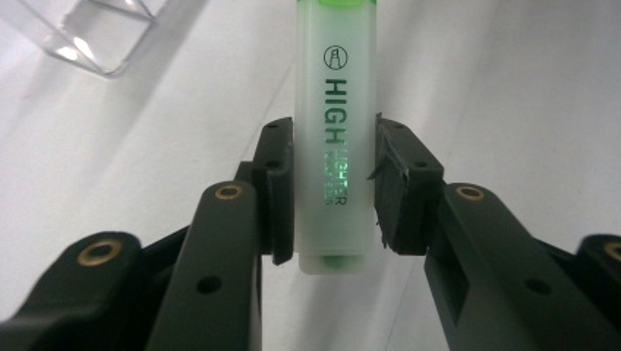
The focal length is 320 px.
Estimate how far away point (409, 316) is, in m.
0.13
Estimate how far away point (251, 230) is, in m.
0.06
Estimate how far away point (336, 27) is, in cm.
8.3
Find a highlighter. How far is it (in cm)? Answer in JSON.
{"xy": [336, 146], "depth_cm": 8.3}
